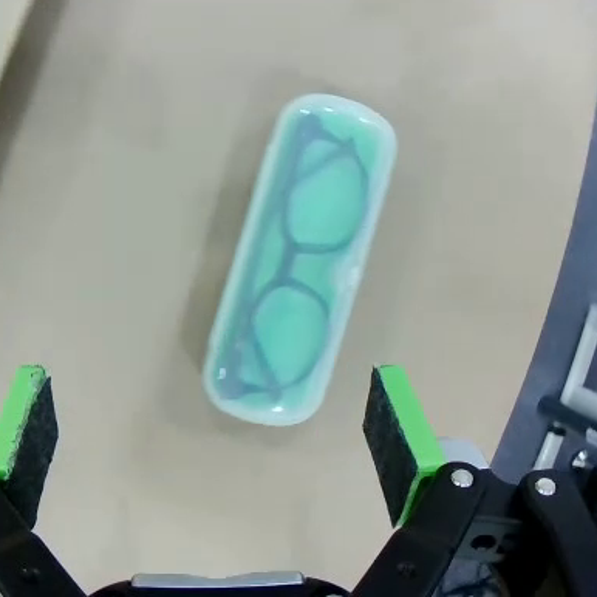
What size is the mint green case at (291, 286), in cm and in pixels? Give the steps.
True size ~ 16.3 cm
Edge pixels: (251, 421), (347, 100)
Size in pixels = sqrt((347 - 251)**2 + (421 - 100)**2) = 335 px
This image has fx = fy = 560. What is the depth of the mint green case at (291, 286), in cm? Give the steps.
Distance = focal length * true size / size in pixels = 560 * 16.3 / 335 = 27.2 cm
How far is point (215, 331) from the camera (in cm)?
26.1
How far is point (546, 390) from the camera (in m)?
1.297
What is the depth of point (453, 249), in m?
0.302
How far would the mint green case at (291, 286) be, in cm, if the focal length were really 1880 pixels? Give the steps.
Distance = focal length * true size / size in pixels = 1880 * 16.3 / 335 = 91.5 cm
